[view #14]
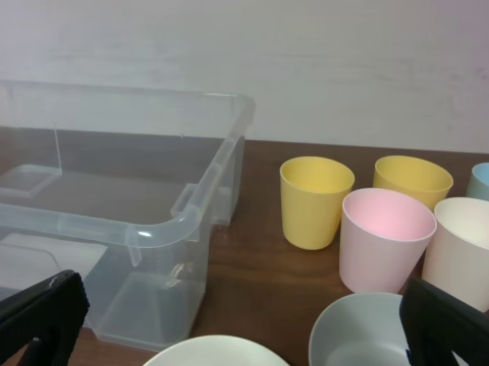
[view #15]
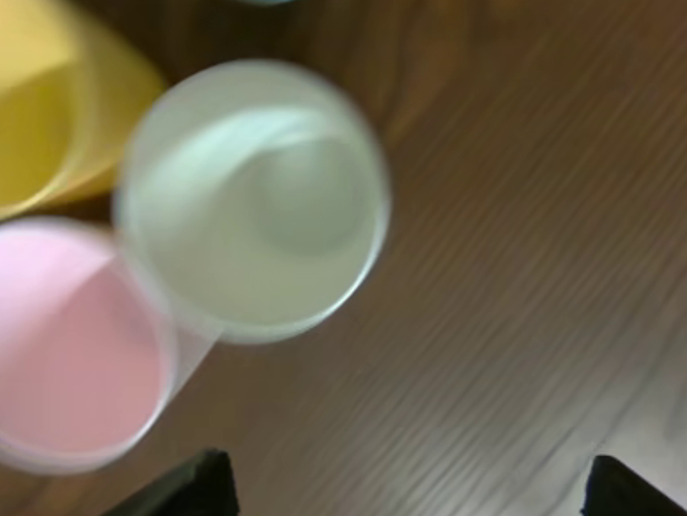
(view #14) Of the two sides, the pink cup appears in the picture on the right.
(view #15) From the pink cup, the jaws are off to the right as seen in the photo.
